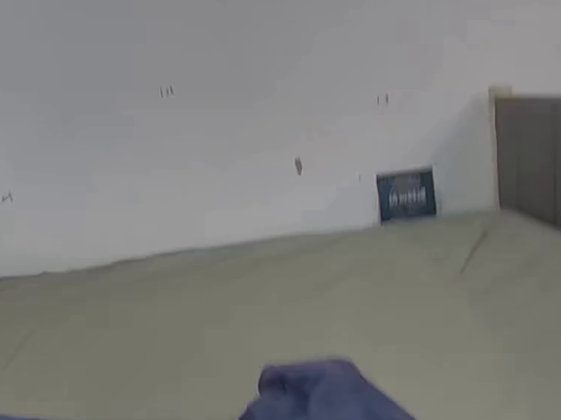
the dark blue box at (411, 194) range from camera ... 1173 mm
